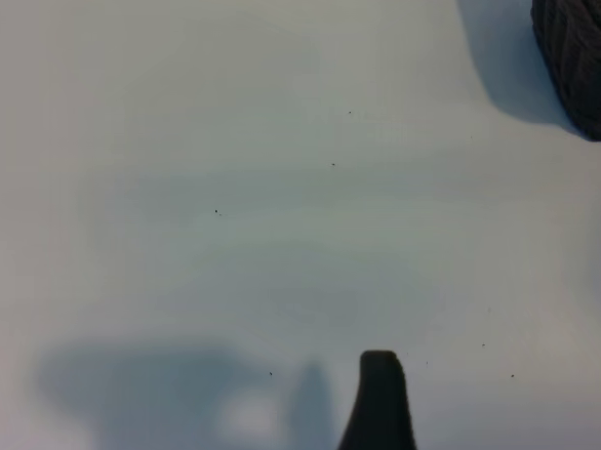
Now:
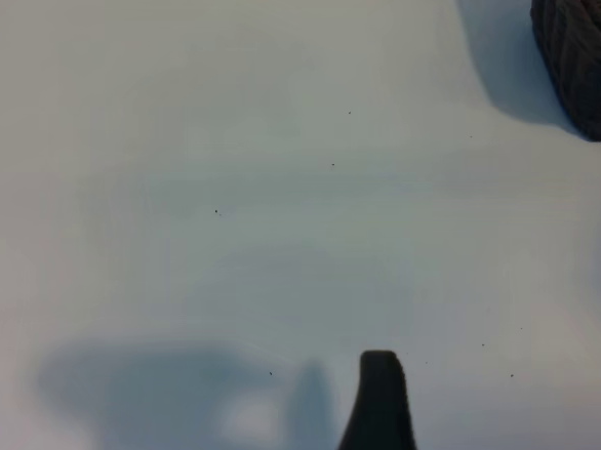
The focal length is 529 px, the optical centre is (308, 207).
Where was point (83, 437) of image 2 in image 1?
[82, 436]
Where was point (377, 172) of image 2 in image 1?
[378, 172]
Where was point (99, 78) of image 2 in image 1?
[99, 77]
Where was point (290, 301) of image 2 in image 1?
[290, 301]
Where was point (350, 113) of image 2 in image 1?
[350, 112]
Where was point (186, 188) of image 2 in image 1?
[186, 187]
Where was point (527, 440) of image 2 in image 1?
[528, 440]
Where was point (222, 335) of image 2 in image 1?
[222, 335]
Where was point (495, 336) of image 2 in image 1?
[496, 336]
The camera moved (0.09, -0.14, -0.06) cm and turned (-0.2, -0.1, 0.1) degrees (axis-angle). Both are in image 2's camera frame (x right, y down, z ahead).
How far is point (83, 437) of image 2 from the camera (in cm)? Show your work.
In image 1: (82, 436)
Lens distortion: small
Without the rotation = (82, 436) rotated by (0.2, 0.1, -0.1) degrees = (84, 434)
Shift in y = 434 − 437 = -3 px, too small to triangulate
Depth by eye ≈ 29.5 cm
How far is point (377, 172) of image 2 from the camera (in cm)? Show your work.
In image 1: (378, 172)
Lens distortion: small
Without the rotation = (378, 172) rotated by (0.2, 0.1, -0.1) degrees = (379, 170)
Shift in x = 379 − 377 = 2 px, too small to triangulate
Depth by eye ≈ 37.2 cm
